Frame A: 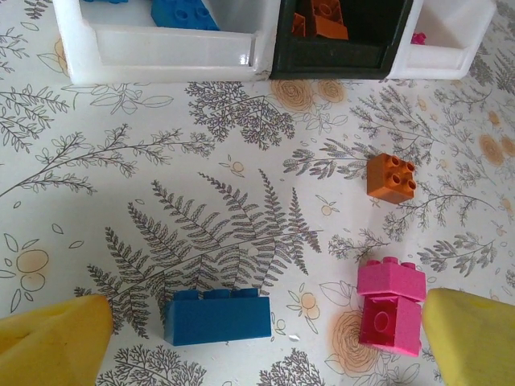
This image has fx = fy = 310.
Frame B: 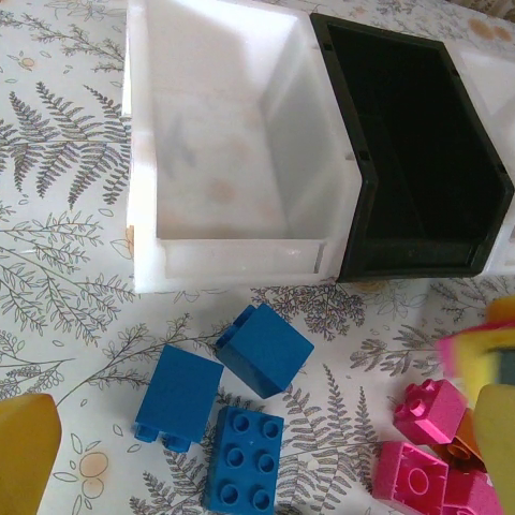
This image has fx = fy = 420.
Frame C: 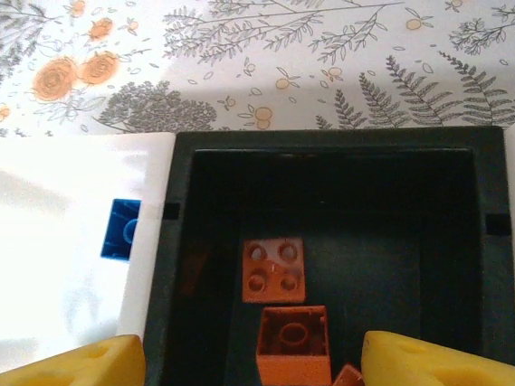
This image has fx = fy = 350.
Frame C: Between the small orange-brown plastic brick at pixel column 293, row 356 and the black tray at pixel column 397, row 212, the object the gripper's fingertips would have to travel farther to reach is the black tray.
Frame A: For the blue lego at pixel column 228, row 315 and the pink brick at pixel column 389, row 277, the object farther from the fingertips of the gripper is the pink brick.
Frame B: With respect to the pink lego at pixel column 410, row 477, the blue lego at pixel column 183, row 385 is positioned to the left in the frame.
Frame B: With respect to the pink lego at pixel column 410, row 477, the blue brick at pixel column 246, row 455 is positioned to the left in the frame.
